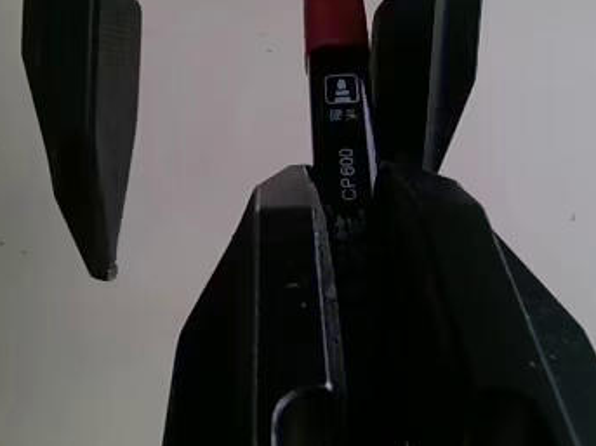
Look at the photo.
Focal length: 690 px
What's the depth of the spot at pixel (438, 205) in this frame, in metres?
About 0.077 metres from the camera.
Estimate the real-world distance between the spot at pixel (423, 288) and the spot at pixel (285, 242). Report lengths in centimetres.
About 1.4 centimetres, straight-line.
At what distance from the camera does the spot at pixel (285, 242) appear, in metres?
The camera is 0.072 metres from the spot at pixel (285, 242).
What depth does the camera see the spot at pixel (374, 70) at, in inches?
4.5 inches or so.
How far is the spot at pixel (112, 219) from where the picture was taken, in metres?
0.110 metres from the camera.
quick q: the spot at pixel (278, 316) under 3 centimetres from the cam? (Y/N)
N
